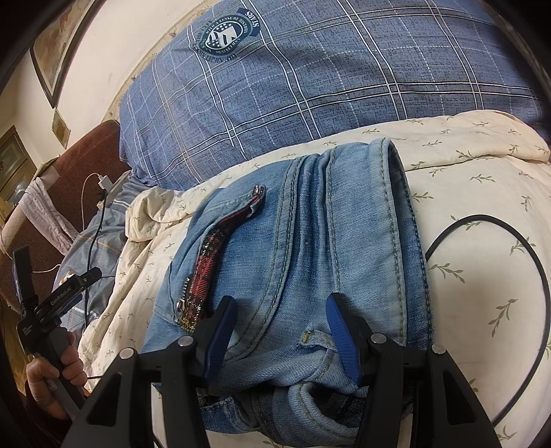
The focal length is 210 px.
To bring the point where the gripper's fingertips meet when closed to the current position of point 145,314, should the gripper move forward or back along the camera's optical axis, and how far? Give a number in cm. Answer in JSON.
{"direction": "forward", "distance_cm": 12.0}

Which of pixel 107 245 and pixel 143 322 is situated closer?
pixel 143 322

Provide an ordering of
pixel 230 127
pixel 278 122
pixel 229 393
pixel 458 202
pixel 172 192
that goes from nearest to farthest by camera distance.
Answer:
pixel 229 393, pixel 458 202, pixel 278 122, pixel 230 127, pixel 172 192

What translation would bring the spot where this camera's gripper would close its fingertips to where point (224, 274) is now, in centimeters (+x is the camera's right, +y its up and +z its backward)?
(-3.7, 1.6, -0.4)

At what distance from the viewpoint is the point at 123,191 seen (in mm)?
517

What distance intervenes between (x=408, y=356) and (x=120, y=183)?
0.821 m

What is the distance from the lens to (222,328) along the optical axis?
8.9cm

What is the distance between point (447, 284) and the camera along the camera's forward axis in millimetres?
102

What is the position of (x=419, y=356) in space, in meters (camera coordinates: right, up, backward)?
(0.057, -0.046, -0.062)

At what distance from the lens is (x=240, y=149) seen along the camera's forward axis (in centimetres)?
38.1

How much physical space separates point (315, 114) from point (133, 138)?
0.538 m

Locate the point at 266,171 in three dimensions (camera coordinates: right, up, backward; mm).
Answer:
(-10, 55, -158)

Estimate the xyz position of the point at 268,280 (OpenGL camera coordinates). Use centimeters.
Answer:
(-0.6, -2.2, -12.4)

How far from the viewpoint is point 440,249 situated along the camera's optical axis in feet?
0.385

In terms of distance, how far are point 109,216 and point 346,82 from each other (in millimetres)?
652

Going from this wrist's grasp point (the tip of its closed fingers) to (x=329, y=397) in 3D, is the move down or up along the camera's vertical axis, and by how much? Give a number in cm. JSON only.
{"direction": "down", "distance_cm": 4.2}

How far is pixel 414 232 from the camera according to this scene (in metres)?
0.114

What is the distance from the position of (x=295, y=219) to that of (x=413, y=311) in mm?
89

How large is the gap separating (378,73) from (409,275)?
0.310 meters

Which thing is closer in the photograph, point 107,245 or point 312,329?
point 312,329

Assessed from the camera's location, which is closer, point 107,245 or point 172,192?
point 107,245

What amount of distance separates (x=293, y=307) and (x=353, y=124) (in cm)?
30.9

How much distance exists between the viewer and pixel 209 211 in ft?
0.549

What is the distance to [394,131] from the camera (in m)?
0.234

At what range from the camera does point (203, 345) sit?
73mm

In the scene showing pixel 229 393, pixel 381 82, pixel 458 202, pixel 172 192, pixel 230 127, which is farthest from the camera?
pixel 172 192

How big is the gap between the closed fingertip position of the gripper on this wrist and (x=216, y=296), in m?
0.042
